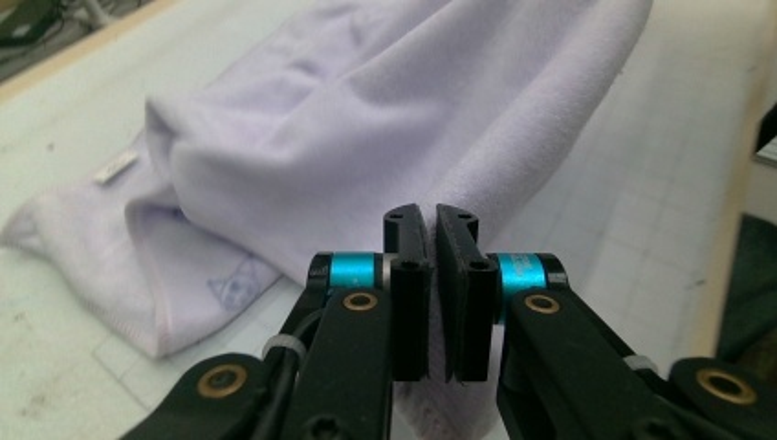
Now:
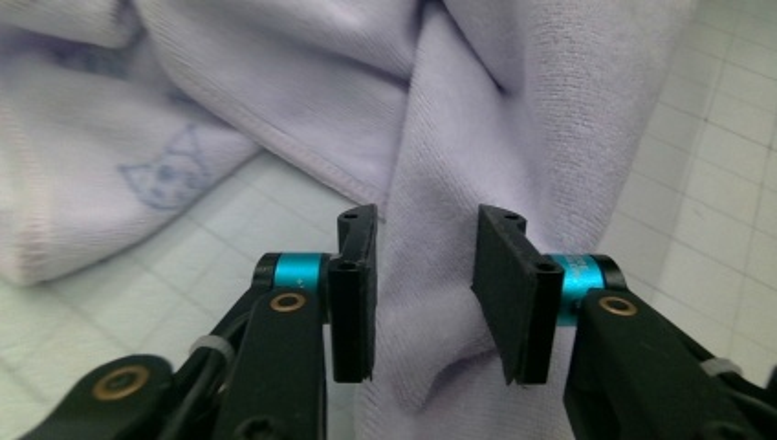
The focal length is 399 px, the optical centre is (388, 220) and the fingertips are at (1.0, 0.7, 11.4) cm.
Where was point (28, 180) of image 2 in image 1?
[156, 290]
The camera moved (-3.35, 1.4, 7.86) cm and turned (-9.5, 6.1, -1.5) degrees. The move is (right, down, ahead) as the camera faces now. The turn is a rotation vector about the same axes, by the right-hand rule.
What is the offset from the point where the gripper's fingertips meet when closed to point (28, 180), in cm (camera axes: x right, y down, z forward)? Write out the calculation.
Match in image 1: (156, 290)
Lens distortion: small
With the camera's turn undone = (156, 290) rotated by (9.5, -6.1, 1.5) degrees = (98, 219)
Shift in x = 98 − 28 = 70 px
Pixels from centre = 98 − 388 = -290 px
Depth = (focal length × move right − pixels from centre × move ahead) ÷ shift = (399 × (-3.35) − (-290) × 7.86) ÷ 70 = (-1336.65 − (-2279.4)) ÷ 70 = 942.75 ÷ 70 = 13.5 cm
Right of the camera = (x − centre x) × depth ÷ focal length = (28 − 388) × 13.5 ÷ 399 = -12.2 cm
Down from the camera = (y − centre y) × depth ÷ focal length = (180 − 220) × 13.5 ÷ 399 = -1.4 cm
Offset = (right, down, depth) − fingertips = (-12.2, -1.4, 13.5) − (1.0, 0.7, 11.4) = (-13.2, -2.1, 2.1) cm
Would closing now pinch that exact spot? no
